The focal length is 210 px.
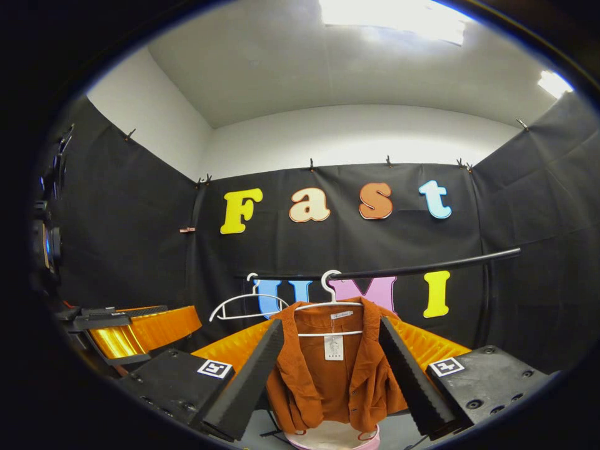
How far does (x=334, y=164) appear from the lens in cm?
124.3

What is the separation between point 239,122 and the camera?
2139 millimetres

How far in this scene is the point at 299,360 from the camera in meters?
0.38

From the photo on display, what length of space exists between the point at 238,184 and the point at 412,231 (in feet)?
3.72

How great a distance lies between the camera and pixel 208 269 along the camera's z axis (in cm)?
111.4

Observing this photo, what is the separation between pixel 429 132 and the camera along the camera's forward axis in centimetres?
157.6

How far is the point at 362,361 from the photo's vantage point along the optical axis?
368mm

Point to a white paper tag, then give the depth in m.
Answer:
(334, 347), 0.422 m

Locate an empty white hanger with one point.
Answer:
[244, 306]

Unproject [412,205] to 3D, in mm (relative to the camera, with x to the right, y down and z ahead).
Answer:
(645, -135, 1025)

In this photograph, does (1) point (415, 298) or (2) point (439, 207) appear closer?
(1) point (415, 298)

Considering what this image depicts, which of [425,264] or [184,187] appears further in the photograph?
[184,187]

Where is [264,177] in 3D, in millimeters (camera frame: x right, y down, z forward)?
(-238, -350, 1273)

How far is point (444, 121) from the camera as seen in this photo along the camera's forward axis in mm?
1607

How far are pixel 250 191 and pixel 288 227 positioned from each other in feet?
1.24

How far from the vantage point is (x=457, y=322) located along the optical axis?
0.72m

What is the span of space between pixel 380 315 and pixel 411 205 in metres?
0.84

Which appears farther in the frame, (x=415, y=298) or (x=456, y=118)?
(x=456, y=118)

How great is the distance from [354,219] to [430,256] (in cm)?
49.2
